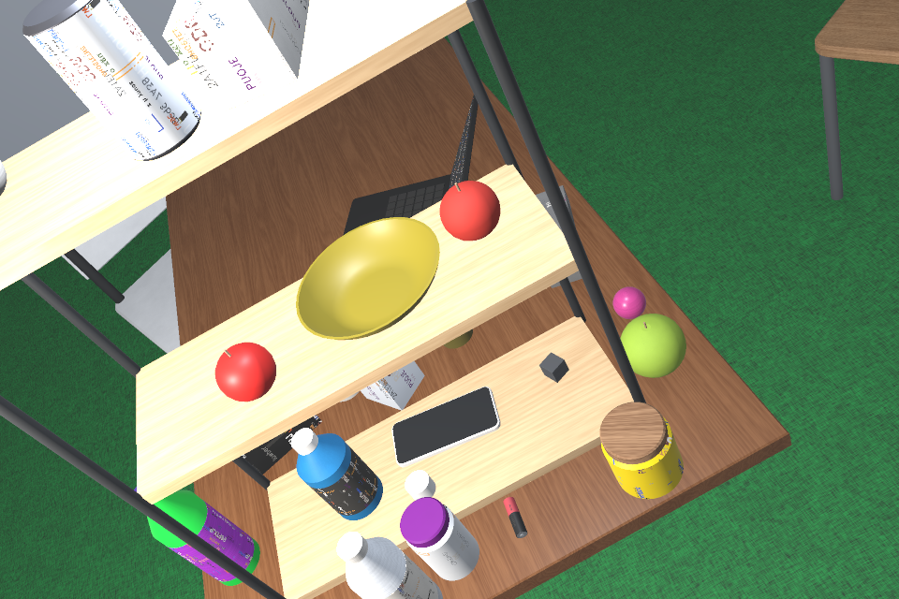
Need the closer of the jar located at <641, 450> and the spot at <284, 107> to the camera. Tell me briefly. The spot at <284, 107> is closer.
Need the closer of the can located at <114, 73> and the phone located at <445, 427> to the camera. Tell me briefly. The can is closer.
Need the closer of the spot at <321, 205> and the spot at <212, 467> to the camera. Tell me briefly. The spot at <212, 467> is closer.
